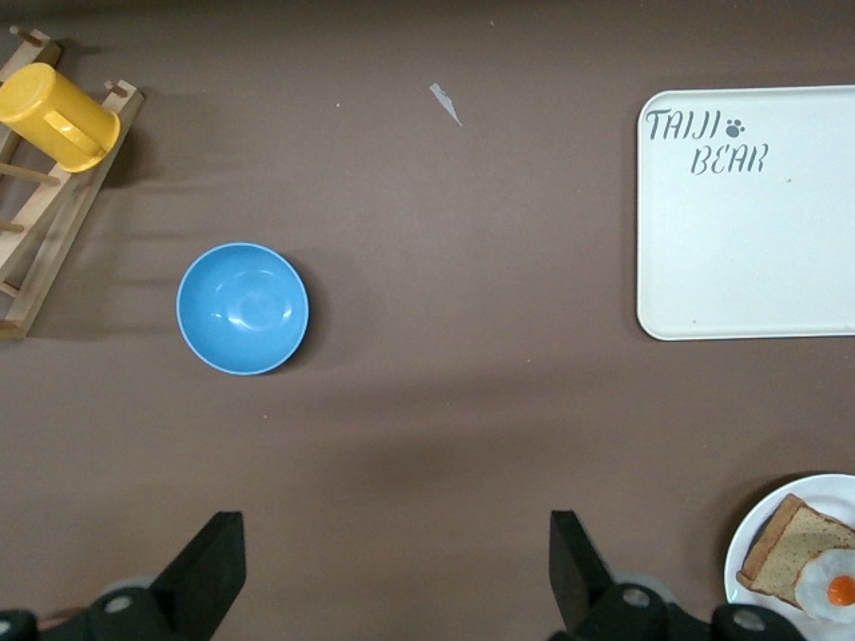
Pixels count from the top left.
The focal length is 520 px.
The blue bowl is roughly 13 cm across.
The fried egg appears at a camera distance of 55 cm.
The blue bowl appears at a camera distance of 56 cm.
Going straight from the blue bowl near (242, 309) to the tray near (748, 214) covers 56 cm.
